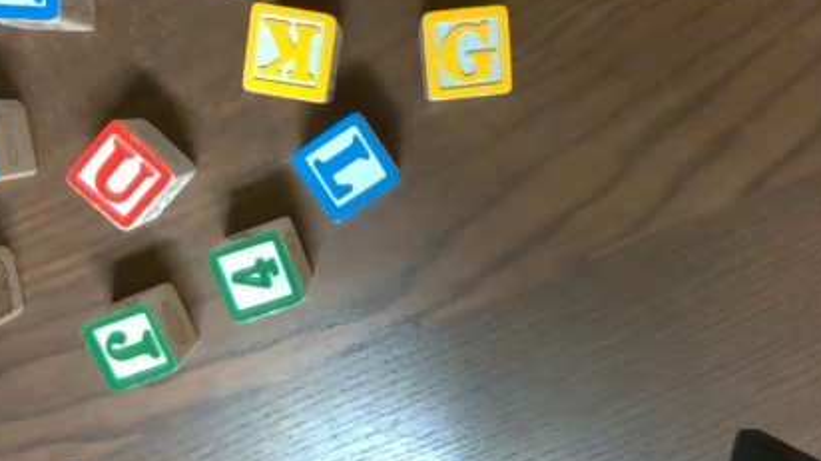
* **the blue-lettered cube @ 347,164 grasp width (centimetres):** 3.2
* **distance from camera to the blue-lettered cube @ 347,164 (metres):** 0.238
